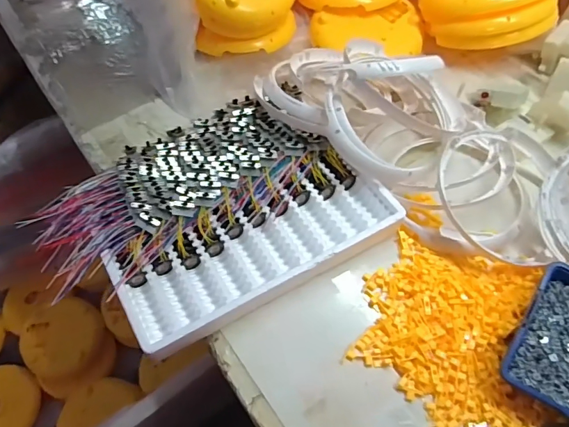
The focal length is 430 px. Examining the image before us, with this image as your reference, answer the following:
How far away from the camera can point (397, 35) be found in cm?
73.6

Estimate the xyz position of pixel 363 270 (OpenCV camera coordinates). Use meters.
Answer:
(0.093, 0.070, 0.529)

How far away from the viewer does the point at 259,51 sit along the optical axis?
69.4cm

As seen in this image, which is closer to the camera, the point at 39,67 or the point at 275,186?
the point at 275,186

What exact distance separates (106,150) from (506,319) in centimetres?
56.6

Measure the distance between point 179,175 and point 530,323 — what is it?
41.9cm

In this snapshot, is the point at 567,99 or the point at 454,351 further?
the point at 567,99

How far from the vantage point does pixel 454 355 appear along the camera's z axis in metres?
0.467

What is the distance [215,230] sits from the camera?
0.521 metres

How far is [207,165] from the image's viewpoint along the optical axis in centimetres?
54.8

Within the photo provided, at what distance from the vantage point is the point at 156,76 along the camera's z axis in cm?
65.4

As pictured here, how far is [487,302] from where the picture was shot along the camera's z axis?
49.6 cm

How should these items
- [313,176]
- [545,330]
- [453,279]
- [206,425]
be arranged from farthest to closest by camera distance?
[206,425] > [313,176] > [453,279] > [545,330]

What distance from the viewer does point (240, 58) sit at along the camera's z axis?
69.8 centimetres

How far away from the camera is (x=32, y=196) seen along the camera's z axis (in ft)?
2.759

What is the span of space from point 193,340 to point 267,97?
0.350m

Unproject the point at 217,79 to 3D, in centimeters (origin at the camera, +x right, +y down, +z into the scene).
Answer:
(-10.9, -21.3, 69.1)

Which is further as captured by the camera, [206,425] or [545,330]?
[206,425]

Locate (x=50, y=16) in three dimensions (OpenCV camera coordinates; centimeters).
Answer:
(-45.0, -37.8, 80.2)

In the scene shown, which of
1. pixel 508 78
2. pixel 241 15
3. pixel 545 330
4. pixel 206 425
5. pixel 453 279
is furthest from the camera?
pixel 206 425

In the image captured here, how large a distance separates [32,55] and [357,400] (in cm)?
76.4

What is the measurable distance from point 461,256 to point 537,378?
156 millimetres

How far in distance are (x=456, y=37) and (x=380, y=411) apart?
0.554m
